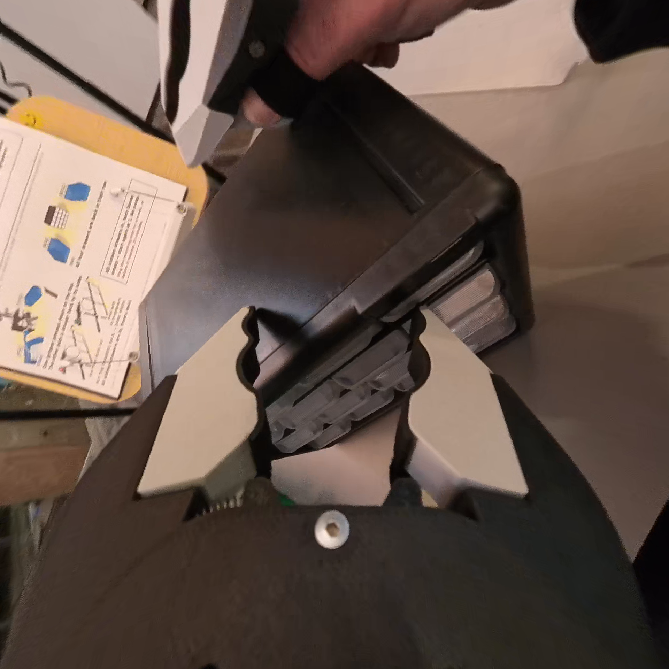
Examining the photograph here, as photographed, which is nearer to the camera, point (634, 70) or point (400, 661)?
point (400, 661)

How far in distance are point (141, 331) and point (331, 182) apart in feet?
0.675

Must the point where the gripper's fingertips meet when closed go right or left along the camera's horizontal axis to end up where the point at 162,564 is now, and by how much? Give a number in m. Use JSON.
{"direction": "left", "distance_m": 0.028}

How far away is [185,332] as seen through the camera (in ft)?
0.637

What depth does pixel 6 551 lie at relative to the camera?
364.0 cm

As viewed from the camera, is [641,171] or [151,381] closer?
[151,381]

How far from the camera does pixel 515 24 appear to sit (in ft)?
1.041

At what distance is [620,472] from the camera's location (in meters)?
0.208

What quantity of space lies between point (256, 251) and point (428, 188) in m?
0.100

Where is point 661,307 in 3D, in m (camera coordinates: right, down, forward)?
(0.246, -0.020, 0.211)

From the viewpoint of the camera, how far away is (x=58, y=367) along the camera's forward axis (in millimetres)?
350

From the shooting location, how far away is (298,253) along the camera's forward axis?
14.4cm

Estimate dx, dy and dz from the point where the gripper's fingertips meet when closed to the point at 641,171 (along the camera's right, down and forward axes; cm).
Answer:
(25.4, -11.9, 8.0)

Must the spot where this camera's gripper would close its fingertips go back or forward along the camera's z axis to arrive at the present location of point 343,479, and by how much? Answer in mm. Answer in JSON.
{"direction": "forward", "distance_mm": 190}

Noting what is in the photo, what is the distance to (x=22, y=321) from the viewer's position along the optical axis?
34.1 cm

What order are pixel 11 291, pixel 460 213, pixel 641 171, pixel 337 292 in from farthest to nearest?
pixel 11 291 > pixel 641 171 > pixel 337 292 > pixel 460 213

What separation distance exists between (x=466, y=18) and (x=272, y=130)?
38.3 cm

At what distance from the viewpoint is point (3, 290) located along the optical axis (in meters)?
0.337

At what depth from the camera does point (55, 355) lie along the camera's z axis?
1.144ft

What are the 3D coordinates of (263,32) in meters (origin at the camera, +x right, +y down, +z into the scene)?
(-0.024, -0.103, 0.095)

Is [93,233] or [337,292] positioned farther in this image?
[93,233]

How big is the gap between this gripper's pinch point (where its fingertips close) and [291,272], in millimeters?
29

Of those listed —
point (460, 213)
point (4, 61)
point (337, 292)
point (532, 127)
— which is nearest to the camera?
point (460, 213)

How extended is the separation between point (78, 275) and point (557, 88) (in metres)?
0.569

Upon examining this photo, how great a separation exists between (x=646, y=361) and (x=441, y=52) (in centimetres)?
43.3

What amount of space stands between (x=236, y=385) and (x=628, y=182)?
0.346 meters

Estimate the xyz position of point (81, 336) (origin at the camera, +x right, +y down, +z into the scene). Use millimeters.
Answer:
(-316, 2, 351)
